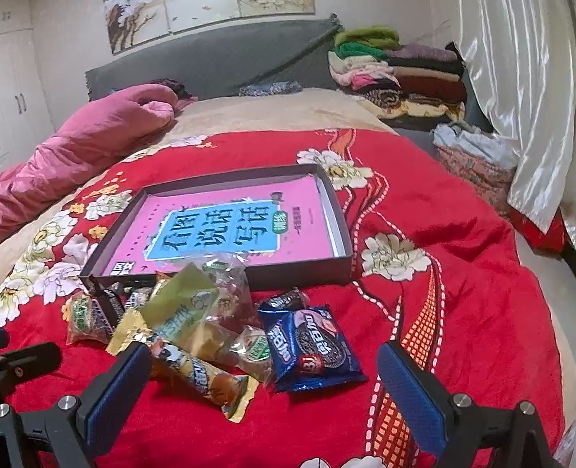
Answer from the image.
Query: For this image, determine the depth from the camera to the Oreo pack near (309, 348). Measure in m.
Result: Around 0.172 metres.
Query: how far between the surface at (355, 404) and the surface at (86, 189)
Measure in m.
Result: Around 0.686 metres.
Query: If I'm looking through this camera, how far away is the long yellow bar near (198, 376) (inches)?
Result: Around 6.2 inches.
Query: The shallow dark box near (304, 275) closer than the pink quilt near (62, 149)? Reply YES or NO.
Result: YES.
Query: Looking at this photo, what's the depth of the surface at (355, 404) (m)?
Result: Around 0.159 metres.
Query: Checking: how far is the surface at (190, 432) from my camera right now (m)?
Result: Around 0.147 metres.
